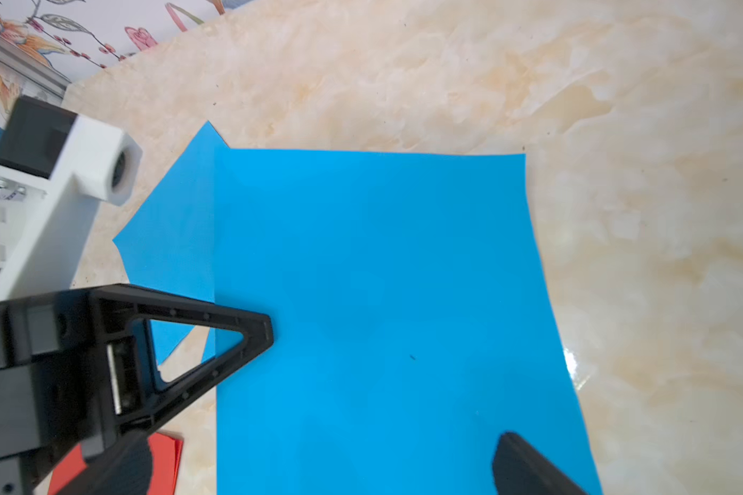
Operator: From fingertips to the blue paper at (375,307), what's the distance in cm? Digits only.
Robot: 9.9
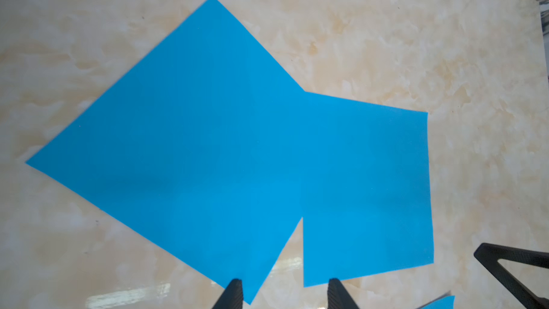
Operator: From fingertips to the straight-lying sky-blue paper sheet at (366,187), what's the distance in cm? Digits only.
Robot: 17.3
